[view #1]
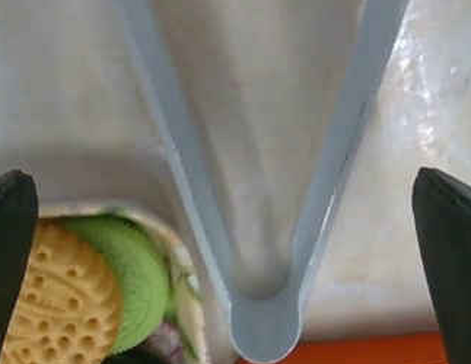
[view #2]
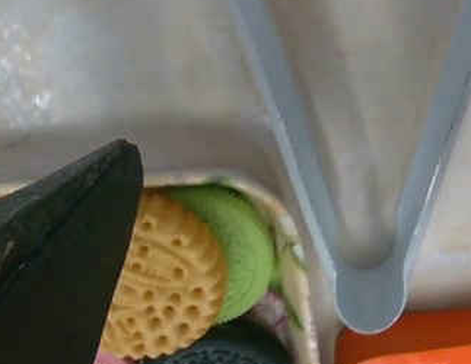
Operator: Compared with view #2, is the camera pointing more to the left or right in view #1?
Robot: Right.
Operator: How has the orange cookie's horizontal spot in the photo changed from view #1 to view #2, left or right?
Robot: Right.
